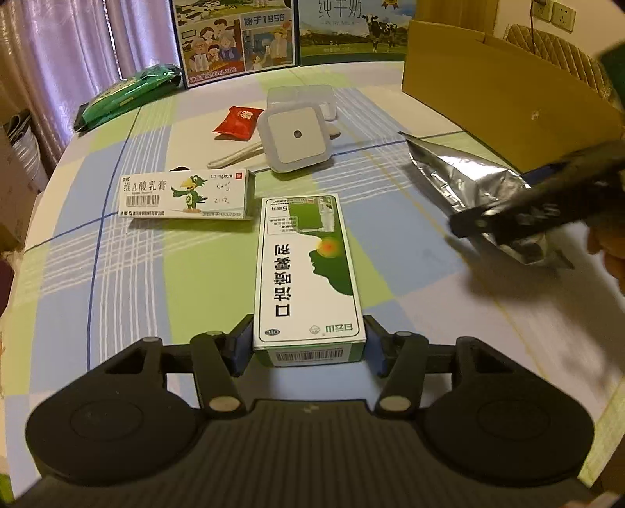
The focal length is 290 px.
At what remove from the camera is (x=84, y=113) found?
35.4 cm

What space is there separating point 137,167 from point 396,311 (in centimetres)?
31.4

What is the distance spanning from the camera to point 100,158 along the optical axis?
0.313 metres

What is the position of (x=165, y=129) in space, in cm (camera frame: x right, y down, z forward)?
(-20.3, -16.8, 34.7)

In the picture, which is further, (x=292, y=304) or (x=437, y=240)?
(x=437, y=240)

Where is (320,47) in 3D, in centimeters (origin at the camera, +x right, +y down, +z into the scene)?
(1.8, -39.6, 47.4)

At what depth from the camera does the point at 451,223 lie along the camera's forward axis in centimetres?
18.4

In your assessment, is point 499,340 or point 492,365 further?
point 499,340

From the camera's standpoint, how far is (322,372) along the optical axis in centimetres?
15.5

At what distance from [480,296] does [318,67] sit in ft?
1.660

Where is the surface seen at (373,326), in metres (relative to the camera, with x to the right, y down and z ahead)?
(0.029, 0.036, 0.131)

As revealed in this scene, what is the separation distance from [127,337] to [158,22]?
142.0cm

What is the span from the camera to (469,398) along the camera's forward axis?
5.6 centimetres

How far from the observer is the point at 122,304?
18.2 cm

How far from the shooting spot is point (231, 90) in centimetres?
42.0

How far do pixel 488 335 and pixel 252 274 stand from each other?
16.8cm

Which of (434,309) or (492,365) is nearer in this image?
(492,365)

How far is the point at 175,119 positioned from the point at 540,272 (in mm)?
476

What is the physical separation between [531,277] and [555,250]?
4.8 centimetres

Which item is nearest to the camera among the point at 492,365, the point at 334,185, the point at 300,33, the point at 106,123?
the point at 492,365

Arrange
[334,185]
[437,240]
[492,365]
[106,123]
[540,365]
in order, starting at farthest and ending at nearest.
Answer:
[106,123], [334,185], [437,240], [540,365], [492,365]

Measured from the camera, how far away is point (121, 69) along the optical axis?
0.948m

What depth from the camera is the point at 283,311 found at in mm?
140
